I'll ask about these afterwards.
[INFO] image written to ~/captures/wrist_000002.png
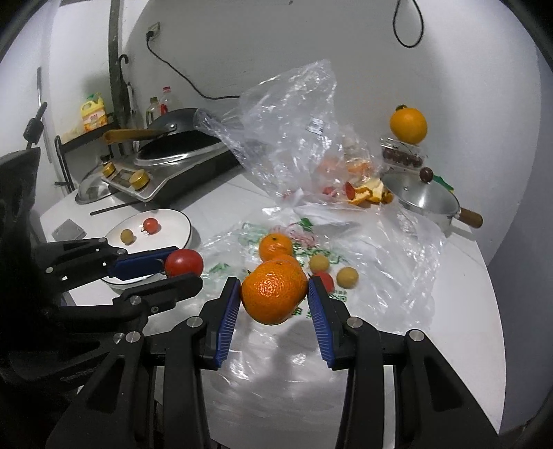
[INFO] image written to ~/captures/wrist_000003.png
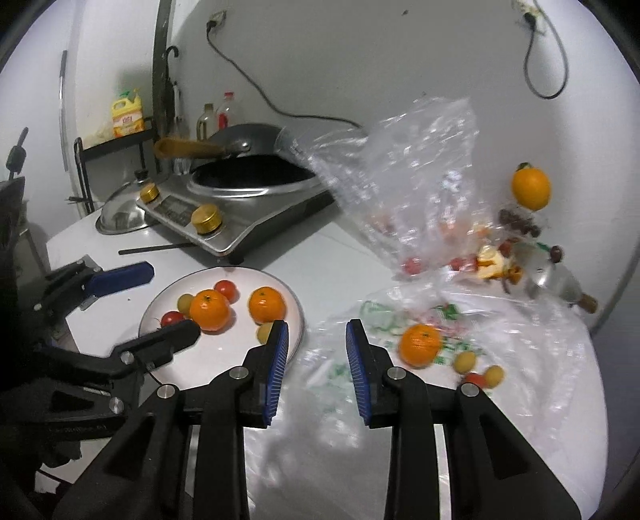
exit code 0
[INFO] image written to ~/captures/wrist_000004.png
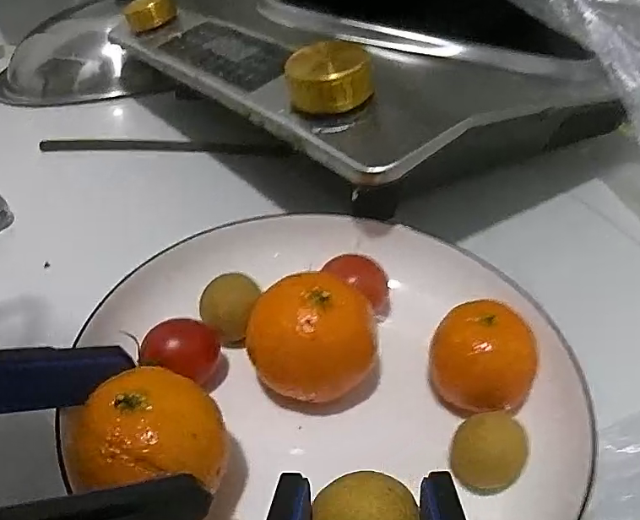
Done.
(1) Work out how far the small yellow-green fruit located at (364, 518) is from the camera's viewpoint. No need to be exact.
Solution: 11 cm
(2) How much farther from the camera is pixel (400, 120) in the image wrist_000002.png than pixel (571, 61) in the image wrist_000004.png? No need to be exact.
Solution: 8 cm
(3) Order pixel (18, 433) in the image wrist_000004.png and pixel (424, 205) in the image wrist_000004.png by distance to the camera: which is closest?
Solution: pixel (18, 433) in the image wrist_000004.png
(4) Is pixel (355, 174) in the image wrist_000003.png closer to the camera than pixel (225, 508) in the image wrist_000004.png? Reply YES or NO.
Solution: NO
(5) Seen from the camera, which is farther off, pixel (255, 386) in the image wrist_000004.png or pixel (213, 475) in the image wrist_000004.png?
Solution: pixel (255, 386) in the image wrist_000004.png
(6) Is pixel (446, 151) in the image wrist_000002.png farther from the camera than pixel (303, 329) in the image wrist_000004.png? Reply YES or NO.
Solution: YES
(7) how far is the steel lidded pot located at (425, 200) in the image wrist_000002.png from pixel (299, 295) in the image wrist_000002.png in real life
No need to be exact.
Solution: 35 cm
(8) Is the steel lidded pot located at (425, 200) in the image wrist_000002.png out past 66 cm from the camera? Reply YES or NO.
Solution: NO
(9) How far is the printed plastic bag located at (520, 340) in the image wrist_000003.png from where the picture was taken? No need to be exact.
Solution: 20 cm
